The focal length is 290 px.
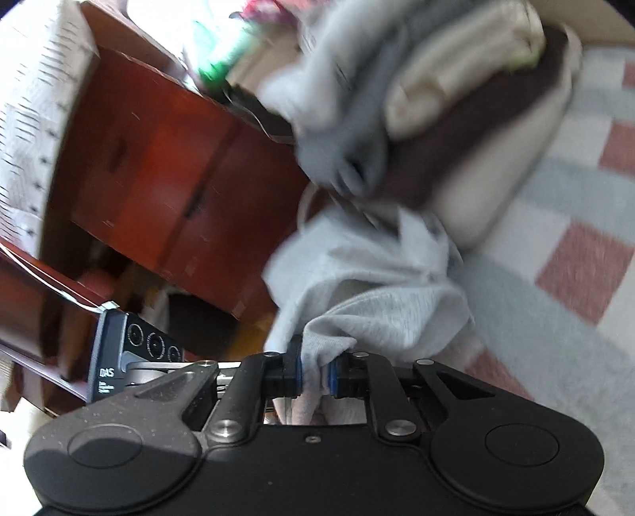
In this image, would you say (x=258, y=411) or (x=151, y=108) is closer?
(x=258, y=411)

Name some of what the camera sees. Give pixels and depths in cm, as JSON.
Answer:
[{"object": "red-brown wooden cabinet", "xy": [158, 158], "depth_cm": 43.0}]

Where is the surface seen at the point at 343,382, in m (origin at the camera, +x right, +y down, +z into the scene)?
(0.010, 0.035, 0.090)

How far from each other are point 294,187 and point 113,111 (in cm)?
36.8

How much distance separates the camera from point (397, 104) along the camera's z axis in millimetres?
187

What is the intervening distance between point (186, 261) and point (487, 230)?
488 millimetres

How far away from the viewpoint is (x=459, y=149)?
198 millimetres

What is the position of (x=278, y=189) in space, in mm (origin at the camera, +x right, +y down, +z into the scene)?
(-59, -153, 517)

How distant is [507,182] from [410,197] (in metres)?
0.119

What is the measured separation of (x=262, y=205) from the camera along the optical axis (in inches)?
20.56

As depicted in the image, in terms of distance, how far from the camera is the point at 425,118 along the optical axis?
195 mm

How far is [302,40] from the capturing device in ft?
1.699

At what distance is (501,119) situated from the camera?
0.198m

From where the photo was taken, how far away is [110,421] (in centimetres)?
5.0

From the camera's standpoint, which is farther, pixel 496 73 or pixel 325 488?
pixel 496 73

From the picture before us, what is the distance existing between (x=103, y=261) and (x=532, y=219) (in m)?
0.762

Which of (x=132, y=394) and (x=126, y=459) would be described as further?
(x=132, y=394)

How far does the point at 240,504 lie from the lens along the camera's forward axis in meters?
0.036
